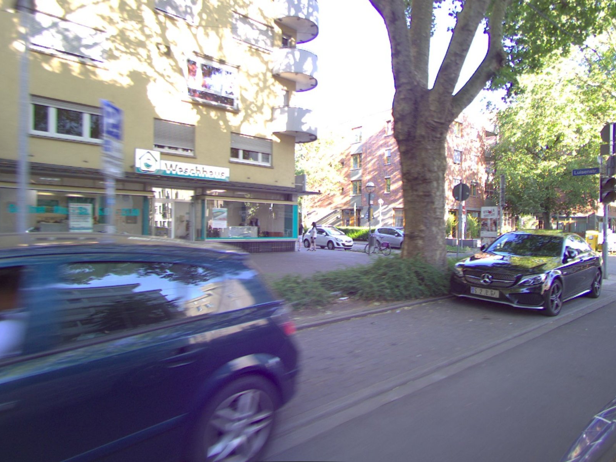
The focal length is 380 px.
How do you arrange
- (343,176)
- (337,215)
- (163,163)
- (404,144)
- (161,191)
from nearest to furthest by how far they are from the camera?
(404,144)
(163,163)
(161,191)
(343,176)
(337,215)

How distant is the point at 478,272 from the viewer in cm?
725

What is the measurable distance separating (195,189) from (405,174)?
13.4 metres

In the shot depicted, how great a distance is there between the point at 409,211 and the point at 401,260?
111 centimetres

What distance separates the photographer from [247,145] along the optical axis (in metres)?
18.1

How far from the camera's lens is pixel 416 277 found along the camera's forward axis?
25.5 ft

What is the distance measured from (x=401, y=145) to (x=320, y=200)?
134 feet

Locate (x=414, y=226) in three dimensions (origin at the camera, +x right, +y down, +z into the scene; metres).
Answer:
(2.31, -0.10, 8.37)

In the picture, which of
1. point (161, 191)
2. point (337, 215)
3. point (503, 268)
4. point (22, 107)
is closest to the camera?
point (22, 107)

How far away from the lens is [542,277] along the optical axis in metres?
6.68

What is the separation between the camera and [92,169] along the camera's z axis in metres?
13.7

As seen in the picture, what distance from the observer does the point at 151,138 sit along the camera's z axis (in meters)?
15.1

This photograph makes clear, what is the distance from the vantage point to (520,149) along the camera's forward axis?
42339 mm

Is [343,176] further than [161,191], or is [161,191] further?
[343,176]

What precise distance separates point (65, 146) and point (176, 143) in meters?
4.08

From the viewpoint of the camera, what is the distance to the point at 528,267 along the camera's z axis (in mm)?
6734

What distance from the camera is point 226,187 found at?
1764 centimetres

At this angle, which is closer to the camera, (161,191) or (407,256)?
(407,256)

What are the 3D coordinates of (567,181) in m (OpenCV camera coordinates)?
(24.87, -4.53, 37.20)

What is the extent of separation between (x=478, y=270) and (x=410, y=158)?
2.65 meters

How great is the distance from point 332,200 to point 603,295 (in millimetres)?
39562

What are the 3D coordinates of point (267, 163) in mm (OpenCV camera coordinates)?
(-2002, -3244, 18838)

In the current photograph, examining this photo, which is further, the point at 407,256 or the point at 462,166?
the point at 462,166
